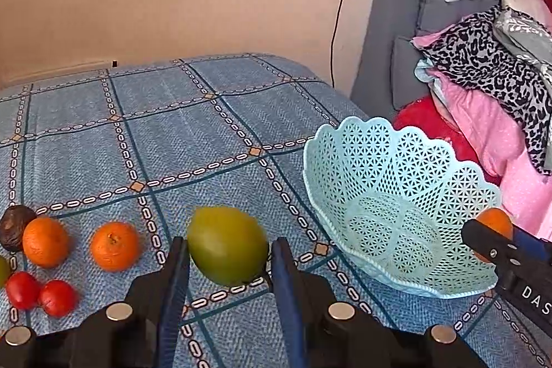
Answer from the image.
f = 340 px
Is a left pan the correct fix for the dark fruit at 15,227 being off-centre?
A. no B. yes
B. yes
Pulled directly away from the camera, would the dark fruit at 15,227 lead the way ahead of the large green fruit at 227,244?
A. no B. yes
B. yes
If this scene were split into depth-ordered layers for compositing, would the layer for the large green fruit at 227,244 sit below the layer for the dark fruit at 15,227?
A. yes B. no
B. no
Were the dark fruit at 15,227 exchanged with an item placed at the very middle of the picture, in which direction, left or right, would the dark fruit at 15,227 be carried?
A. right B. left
A. right
